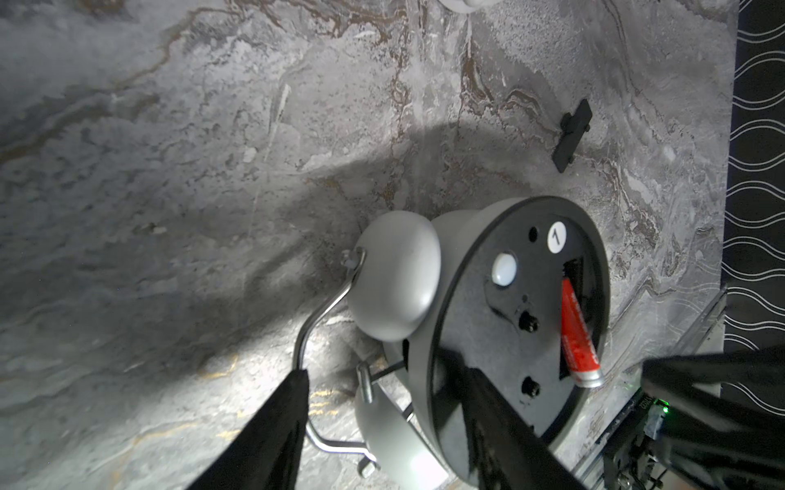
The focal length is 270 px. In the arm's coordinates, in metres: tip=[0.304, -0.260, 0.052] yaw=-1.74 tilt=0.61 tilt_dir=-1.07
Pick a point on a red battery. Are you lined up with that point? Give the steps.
Red battery: at (576, 339)
Spot straight below the gripper: (344, 335)
Offset right in the picture ≈ 0.093 m
Offset up in the picture ≈ 0.001 m
Picture right, in the arm's axes = (cos(yaw), sin(yaw)) = (cos(-1.74), sin(-1.74)) = (-0.168, -0.986)
Picture up, in the arm's axes = (-sin(yaw), cos(yaw)) = (0.986, -0.168)
Move = offset right × picture right + offset up × picture up = 0.093 × (-0.168, -0.986) + 0.001 × (0.986, -0.168) = (-0.015, -0.092) m
Target = tip + move = (0.304, -0.260) + (-0.015, -0.092) = (0.289, -0.352) m
Length of the move = √((-0.015)² + (-0.092)²) = 0.093 m
Lined up (within 0.02 m)? 0.093 ≥ 0.02, so no
